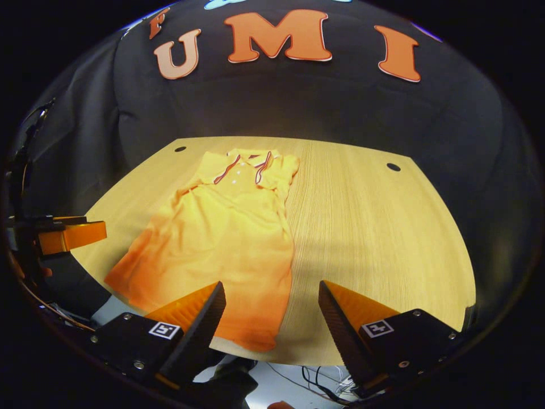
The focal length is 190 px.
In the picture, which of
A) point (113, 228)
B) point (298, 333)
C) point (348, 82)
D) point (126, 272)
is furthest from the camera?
point (348, 82)

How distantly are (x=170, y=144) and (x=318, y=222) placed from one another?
2.697 feet

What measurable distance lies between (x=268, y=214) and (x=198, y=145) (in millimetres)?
577

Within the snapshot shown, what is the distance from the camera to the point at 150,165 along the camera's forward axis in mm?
584

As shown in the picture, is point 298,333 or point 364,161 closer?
point 298,333

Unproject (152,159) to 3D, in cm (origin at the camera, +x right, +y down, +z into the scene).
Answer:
(-50.3, -22.1, 62.8)

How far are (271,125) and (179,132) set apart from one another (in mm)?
484

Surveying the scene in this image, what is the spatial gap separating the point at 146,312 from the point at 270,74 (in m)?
0.780

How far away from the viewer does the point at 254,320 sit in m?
0.187

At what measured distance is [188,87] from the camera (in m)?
0.561

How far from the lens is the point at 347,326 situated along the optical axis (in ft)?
0.236

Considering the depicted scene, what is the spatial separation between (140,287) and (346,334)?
297 millimetres

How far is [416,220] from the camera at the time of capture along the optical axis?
30.5cm

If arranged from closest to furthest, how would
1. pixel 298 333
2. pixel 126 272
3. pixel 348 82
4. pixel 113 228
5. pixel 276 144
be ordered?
pixel 298 333 < pixel 126 272 < pixel 113 228 < pixel 348 82 < pixel 276 144

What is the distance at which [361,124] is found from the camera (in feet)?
1.819

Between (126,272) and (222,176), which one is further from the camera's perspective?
(222,176)

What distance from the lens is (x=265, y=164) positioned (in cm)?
46.9

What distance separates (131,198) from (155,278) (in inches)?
13.01

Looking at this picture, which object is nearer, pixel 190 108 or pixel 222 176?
pixel 222 176

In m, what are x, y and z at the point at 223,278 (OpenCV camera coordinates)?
(-0.069, 0.120, 0.234)

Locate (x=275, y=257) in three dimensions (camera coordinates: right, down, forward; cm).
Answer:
(0.5, 8.9, 26.1)

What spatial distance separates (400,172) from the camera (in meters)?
0.472

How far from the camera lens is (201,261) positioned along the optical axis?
0.255m
